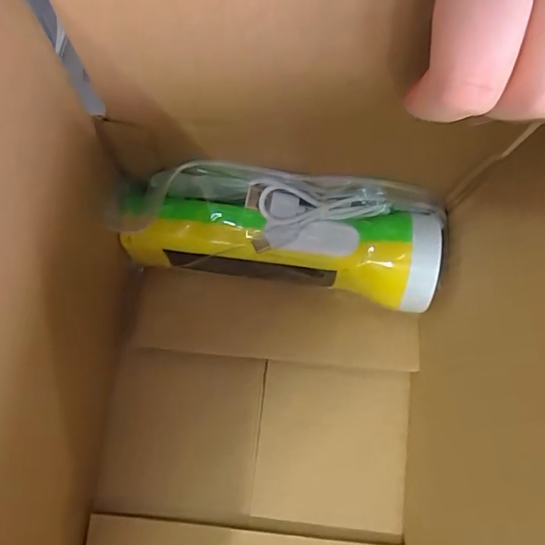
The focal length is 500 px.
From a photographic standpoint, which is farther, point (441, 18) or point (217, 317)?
point (217, 317)

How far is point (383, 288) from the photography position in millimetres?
254

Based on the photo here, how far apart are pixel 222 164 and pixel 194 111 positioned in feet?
0.135

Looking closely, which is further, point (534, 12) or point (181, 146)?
point (181, 146)

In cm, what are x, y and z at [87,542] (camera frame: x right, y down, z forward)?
(-9.6, 14.0, 25.8)

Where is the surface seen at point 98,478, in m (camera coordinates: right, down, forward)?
(-0.093, 0.110, 0.265)

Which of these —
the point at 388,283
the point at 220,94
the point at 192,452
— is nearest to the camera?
the point at 220,94

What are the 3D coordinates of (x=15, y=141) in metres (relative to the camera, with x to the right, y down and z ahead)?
(-0.136, -0.070, 0.264)

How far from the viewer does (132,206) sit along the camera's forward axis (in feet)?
0.837

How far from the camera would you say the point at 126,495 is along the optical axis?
10.43 inches

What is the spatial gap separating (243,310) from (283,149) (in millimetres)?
115

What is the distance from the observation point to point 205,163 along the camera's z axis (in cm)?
23.5

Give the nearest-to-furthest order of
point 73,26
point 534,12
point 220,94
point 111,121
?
1. point 534,12
2. point 73,26
3. point 220,94
4. point 111,121

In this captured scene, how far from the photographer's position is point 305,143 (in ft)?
0.683

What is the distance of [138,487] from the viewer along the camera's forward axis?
26.8cm

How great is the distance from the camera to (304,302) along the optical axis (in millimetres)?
295

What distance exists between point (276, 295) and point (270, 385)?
53 millimetres

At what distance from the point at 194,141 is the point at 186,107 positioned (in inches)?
1.00

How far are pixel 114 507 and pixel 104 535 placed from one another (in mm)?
14

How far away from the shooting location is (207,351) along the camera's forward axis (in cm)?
29.4

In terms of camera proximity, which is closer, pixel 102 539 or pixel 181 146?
pixel 181 146

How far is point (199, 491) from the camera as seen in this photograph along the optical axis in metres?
0.272

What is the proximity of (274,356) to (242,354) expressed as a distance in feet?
0.063
